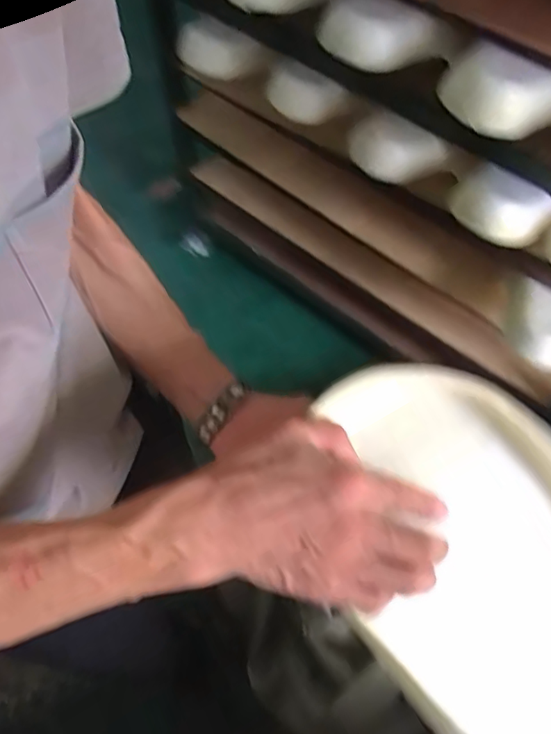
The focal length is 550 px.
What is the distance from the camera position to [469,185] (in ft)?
2.68

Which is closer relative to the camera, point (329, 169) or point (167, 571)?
point (167, 571)

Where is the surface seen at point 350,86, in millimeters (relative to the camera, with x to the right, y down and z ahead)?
(132, -492, 968)

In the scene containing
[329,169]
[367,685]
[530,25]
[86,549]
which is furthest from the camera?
[329,169]

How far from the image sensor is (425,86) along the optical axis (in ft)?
3.00

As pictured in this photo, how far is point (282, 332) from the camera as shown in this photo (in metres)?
1.75

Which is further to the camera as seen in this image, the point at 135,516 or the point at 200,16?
the point at 200,16

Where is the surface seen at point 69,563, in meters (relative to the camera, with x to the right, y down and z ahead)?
(-0.107, 0.102, 0.287)

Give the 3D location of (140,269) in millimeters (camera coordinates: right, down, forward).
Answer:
(-115, -84, 475)

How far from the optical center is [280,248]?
5.020 ft

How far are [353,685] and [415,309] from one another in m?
0.79

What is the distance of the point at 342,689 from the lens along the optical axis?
1.00m

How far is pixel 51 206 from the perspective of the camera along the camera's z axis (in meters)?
0.30

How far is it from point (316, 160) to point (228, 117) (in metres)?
0.25

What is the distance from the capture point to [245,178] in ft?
4.67

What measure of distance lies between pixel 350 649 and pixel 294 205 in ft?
3.29

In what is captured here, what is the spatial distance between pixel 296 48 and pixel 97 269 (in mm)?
740

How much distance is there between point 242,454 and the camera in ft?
1.04

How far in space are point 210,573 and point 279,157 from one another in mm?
1111

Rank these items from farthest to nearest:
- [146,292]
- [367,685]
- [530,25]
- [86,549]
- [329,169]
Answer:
[329,169]
[367,685]
[530,25]
[146,292]
[86,549]

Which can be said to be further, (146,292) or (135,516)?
(146,292)

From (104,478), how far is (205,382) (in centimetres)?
12.5

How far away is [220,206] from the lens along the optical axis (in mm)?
1551
